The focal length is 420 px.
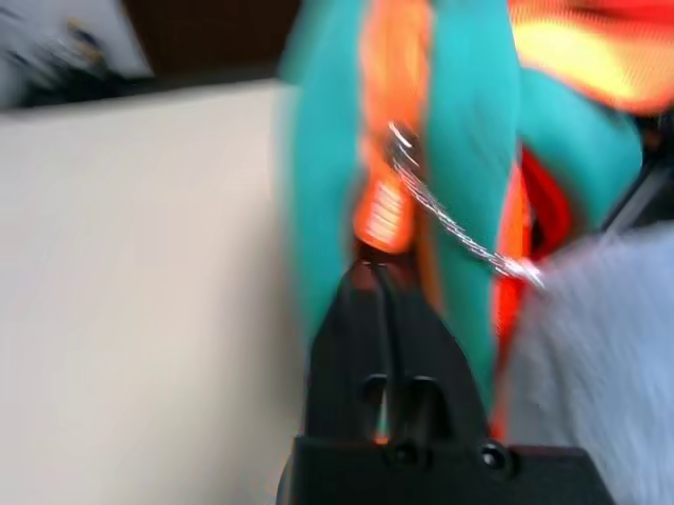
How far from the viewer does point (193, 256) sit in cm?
43.6

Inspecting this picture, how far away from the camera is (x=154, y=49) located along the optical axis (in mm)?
1556

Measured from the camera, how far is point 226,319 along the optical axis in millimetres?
388

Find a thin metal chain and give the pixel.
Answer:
(453, 226)

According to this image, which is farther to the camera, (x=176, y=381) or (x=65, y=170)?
(x=65, y=170)

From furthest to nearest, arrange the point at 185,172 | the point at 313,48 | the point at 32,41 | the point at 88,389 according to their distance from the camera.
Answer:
the point at 32,41
the point at 185,172
the point at 88,389
the point at 313,48

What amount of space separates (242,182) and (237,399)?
10.09 inches

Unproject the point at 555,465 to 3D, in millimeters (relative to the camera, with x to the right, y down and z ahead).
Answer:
(33, 32, 62)

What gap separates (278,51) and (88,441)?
5.184 feet

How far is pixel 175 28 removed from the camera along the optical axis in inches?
59.21

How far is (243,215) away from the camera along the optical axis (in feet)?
1.523

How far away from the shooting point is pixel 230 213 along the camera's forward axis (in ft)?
1.533

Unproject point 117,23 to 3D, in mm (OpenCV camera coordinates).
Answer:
(-770, -810, 1452)

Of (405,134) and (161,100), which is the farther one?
(161,100)

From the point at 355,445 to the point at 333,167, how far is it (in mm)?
83

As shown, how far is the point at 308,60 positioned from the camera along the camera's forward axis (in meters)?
0.126

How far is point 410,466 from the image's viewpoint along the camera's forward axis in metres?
0.060

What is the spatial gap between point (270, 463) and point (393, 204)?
263 mm
